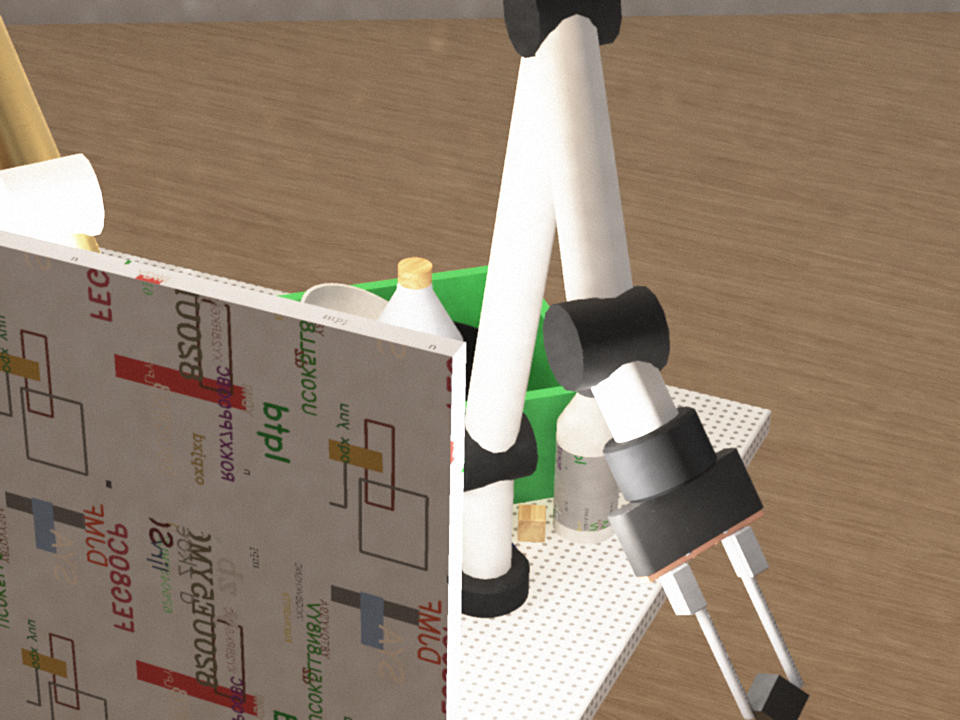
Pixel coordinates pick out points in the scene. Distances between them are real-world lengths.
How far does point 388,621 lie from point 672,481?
0.222 metres

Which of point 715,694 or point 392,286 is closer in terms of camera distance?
point 392,286

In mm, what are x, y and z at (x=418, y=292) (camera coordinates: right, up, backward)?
(-54, 60, -2083)

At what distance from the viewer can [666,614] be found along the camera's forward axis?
351.8 centimetres

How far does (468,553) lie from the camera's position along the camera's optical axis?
7.044ft

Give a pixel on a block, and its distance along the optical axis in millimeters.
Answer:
(776,698), 1687 millimeters

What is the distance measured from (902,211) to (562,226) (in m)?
3.045

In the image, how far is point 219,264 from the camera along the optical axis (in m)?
4.400

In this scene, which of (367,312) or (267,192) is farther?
(267,192)

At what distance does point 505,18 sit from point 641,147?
121.13 inches

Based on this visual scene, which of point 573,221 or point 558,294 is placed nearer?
point 573,221

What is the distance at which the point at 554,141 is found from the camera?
1.722 meters

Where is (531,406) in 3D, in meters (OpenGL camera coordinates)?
(0.049, -0.045, -2.264)

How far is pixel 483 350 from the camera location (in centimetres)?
200.8

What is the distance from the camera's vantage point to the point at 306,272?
4.380m

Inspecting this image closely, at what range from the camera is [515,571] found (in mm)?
2165

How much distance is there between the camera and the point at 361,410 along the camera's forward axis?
1572mm

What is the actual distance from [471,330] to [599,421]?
0.279 meters
